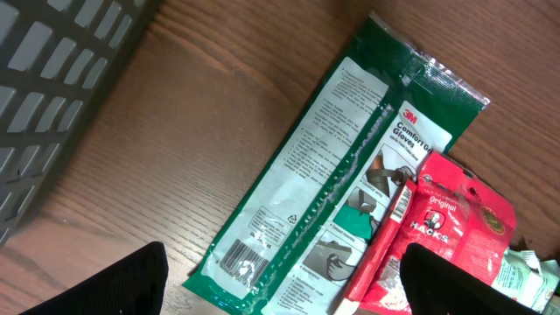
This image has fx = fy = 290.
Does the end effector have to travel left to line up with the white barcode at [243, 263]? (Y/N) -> Y.
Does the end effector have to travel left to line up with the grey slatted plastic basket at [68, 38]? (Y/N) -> Y.
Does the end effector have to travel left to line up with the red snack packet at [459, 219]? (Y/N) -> N.
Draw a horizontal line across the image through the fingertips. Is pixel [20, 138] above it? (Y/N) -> Y.
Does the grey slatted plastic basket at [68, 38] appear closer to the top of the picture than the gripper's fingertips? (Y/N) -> Y.
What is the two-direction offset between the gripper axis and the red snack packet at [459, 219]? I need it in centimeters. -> Right 15.7 centimeters / down 8.5 centimeters.
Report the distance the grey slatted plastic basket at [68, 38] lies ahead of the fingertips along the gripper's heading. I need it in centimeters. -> 10.2 centimeters.
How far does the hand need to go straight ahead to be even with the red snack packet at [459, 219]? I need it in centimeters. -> 12.8 centimeters.
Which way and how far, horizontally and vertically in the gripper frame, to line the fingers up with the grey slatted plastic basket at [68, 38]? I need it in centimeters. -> Left 12.1 centimeters / up 6.3 centimeters.
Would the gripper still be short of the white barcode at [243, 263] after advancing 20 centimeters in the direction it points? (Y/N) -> N.
